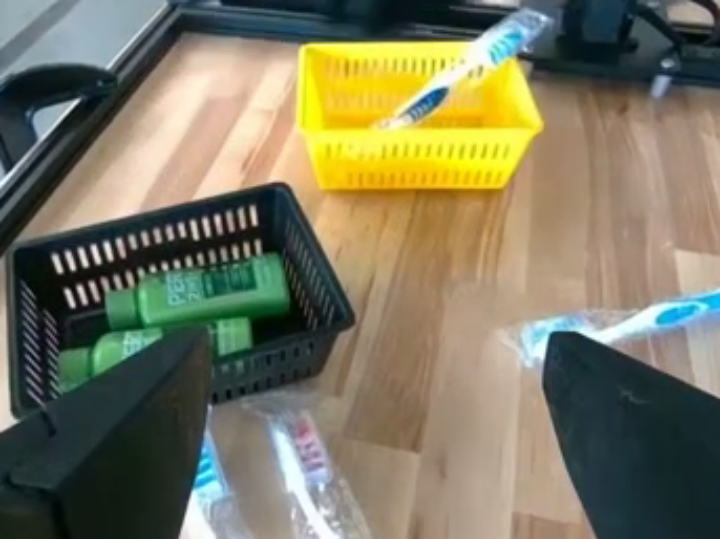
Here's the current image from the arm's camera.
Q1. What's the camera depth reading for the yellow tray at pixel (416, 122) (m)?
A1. around 0.468 m

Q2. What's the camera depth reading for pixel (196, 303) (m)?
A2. around 0.361 m

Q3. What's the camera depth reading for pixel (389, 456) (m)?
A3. around 0.330 m

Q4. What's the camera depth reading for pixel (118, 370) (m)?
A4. around 0.086 m

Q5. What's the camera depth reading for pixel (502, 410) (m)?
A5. around 0.351 m

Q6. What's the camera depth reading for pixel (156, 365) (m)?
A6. around 0.088 m

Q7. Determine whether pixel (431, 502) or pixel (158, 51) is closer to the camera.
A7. pixel (431, 502)

